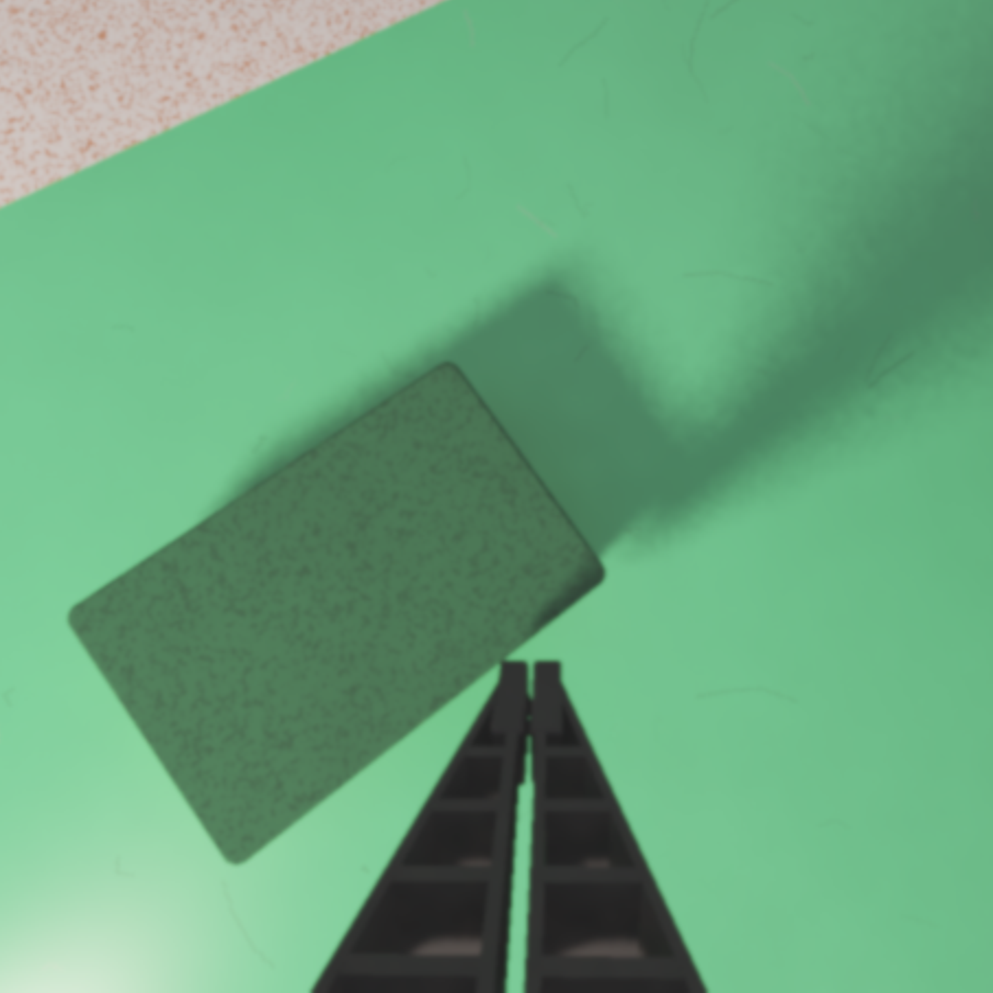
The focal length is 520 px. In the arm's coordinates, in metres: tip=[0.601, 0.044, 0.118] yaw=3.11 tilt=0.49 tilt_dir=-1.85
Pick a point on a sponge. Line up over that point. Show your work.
Sponge: pixel (334, 608)
Going straight down, the gripper lands at: (524, 656)
Error right in the picture ≈ -0.044 m
Error up in the picture ≈ 0.017 m
Picture right, in the arm's axes = (cos(yaw), sin(yaw)) = (cos(3.11), sin(3.11)) = (-1.000, 0.032)
Picture up, in the arm's axes = (-sin(yaw), cos(yaw)) = (-0.032, -1.000)
Move = error right · picture right + error up · picture up = -0.044 · (-1.000, 0.032) + 0.017 · (-0.032, -1.000) = (0.043, -0.018) m
Target = tip + move = (0.601, 0.044) + (0.043, -0.018) = (0.644, 0.026) m
Length of the move = √(0.043² + (-0.018)²) = 0.047 m
Already lined up (within 0.02 m)? 0.047 ≥ 0.02, so no
